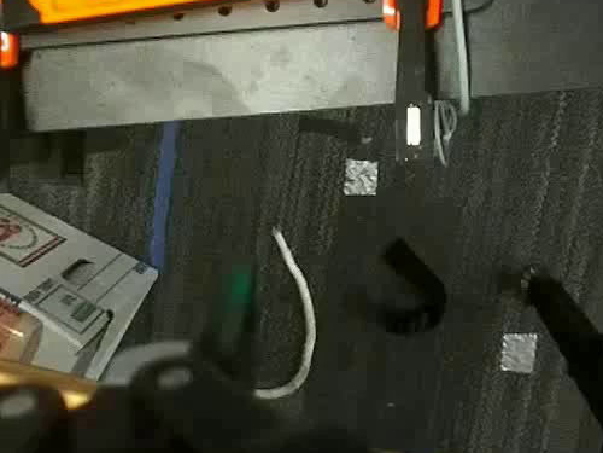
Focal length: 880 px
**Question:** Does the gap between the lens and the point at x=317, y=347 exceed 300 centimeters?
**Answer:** No

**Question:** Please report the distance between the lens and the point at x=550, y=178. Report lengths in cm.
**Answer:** 134

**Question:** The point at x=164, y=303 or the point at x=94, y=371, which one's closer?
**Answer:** point at x=94, y=371

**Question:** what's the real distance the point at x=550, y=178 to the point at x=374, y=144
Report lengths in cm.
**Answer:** 27

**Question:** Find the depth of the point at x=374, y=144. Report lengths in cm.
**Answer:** 135

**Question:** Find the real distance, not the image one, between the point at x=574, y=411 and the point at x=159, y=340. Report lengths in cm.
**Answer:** 67

